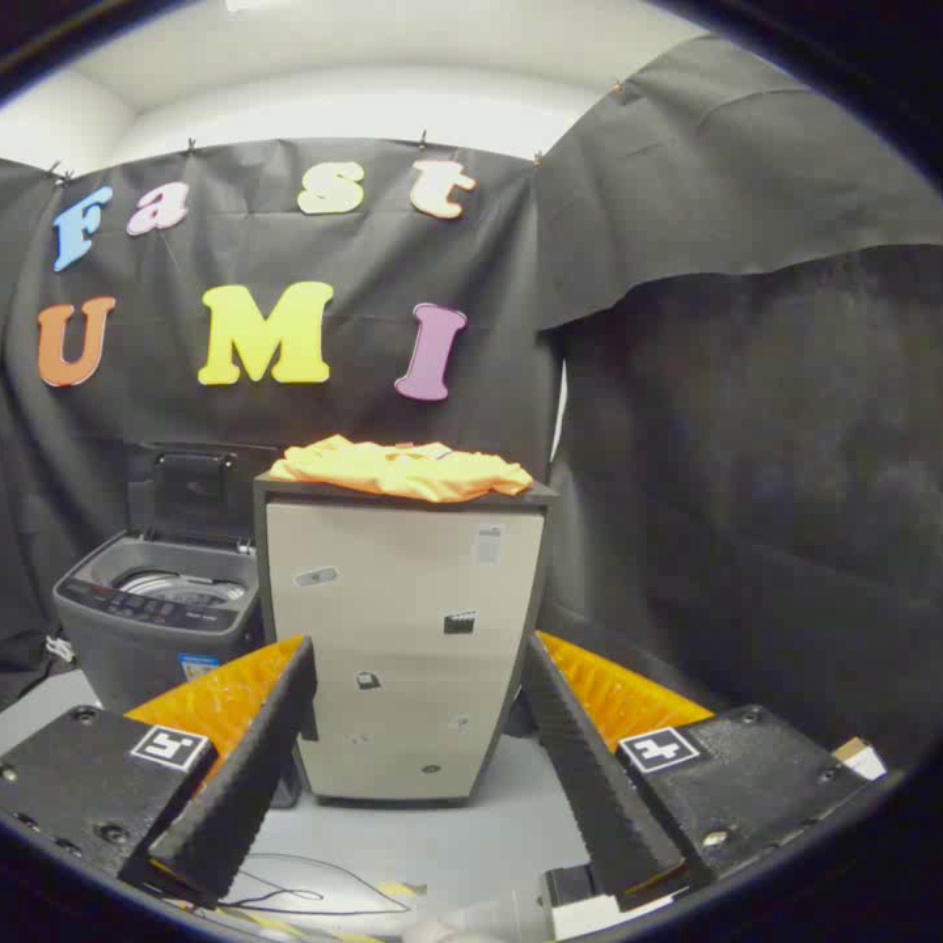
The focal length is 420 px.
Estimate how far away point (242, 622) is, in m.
0.544
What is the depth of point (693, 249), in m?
0.450
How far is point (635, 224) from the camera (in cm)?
56.7
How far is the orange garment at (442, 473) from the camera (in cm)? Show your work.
True size ~ 32.4 cm
Opposite edges: (282, 456), (533, 484)
Size in the image = sqrt((533 - 282)**2 + (484 - 456)**2) = 253 px
Depth = focal length * true size / size in the image = 420 * 32.4 / 253 = 53.8 cm
